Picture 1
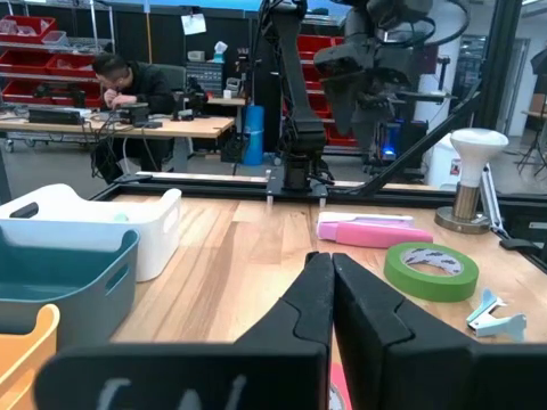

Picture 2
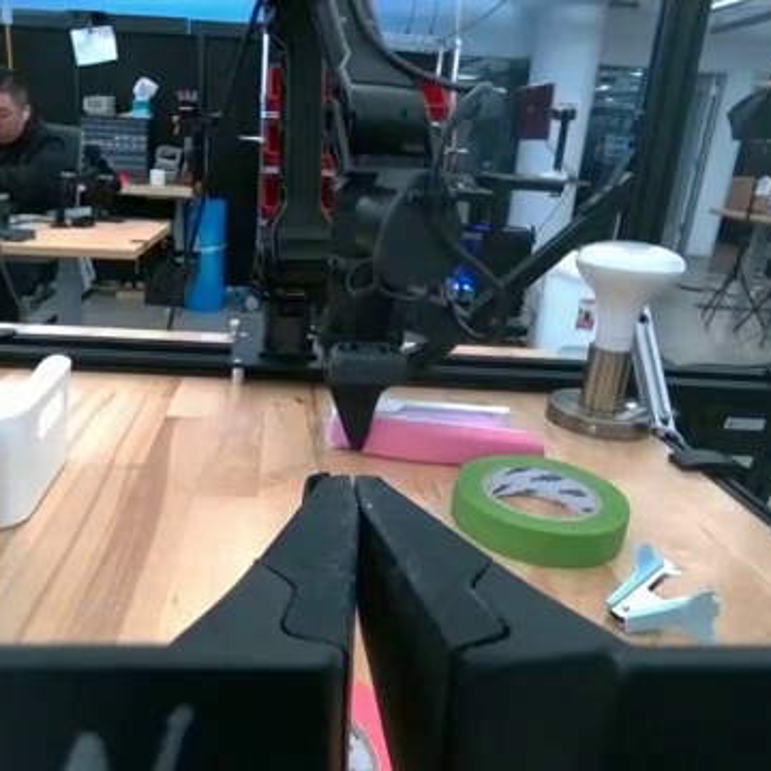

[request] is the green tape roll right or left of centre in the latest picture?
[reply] right
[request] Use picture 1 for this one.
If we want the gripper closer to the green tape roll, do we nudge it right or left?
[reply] right
